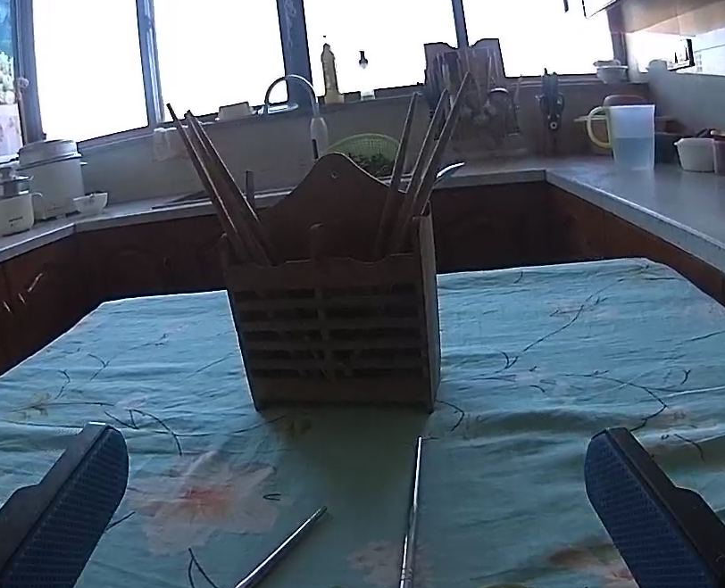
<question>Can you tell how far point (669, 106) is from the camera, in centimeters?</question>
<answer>158.8 cm.</answer>
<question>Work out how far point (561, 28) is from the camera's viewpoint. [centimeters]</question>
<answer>188.0 cm.</answer>
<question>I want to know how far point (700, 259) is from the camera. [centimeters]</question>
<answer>56.7 cm.</answer>
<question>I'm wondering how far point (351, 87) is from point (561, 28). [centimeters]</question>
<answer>87.2 cm.</answer>
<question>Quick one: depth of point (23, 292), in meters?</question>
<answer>1.315 m.</answer>
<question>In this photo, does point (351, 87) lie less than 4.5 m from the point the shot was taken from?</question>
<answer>Yes.</answer>
